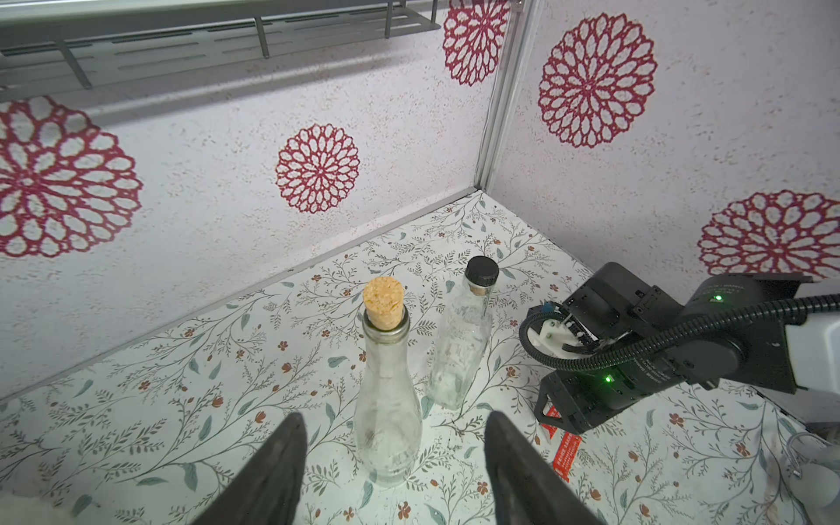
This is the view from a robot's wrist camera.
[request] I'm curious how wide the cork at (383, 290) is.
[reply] 20 millimetres
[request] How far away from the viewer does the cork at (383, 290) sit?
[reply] 155 millimetres
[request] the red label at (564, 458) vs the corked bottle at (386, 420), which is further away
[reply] the red label
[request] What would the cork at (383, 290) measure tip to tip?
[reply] 28 millimetres
